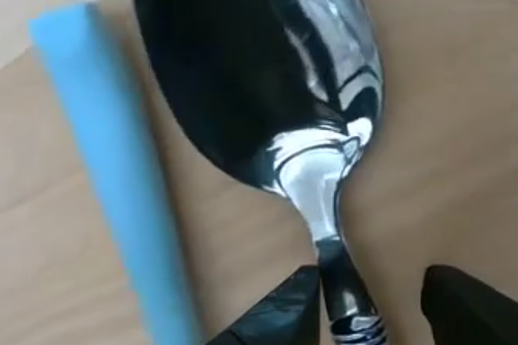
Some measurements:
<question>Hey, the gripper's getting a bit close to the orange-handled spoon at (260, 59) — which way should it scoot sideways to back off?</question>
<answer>Right</answer>
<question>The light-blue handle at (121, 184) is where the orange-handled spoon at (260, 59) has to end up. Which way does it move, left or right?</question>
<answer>Left</answer>
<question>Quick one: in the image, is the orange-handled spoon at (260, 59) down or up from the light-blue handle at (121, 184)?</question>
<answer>Up</answer>
